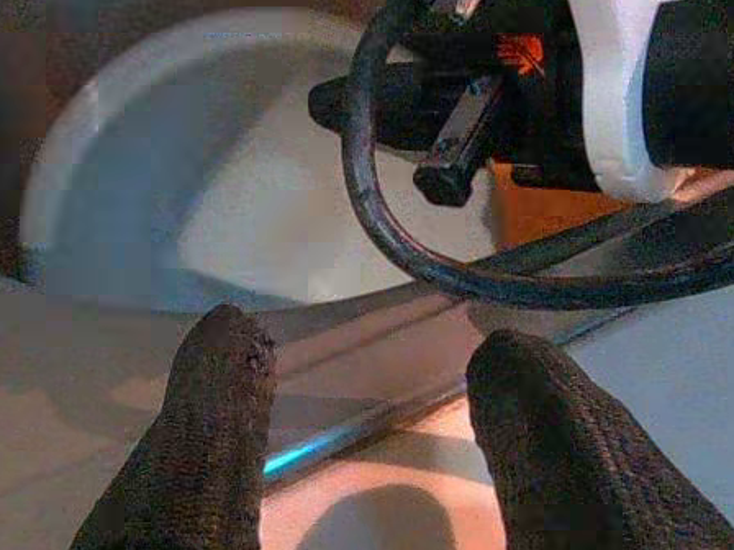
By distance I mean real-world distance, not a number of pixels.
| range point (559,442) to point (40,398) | 10.1 centimeters |
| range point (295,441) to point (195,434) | 5.5 centimeters |
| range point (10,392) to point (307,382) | 6.0 centimeters |
